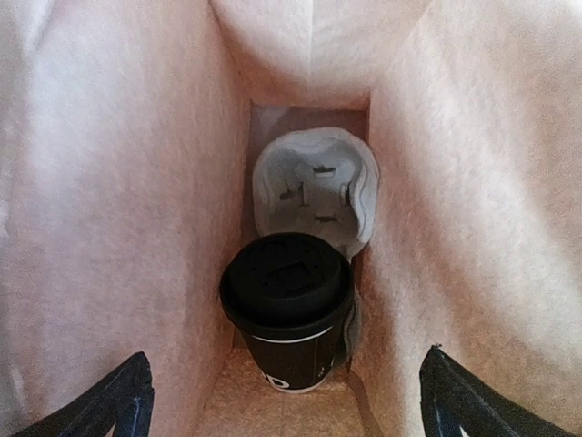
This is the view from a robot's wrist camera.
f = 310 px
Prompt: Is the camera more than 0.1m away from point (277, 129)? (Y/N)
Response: Y.

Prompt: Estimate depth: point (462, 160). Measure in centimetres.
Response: 11.8cm.

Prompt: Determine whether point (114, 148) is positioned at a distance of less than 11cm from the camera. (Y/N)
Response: Y.

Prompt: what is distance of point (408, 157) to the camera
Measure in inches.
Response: 6.9in.

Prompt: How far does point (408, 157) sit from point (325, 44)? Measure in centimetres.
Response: 8.4cm.

